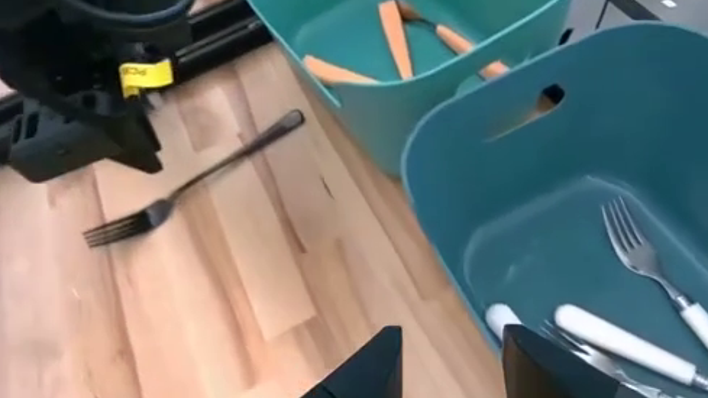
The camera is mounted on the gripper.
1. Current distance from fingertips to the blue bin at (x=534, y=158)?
~0.234 m.
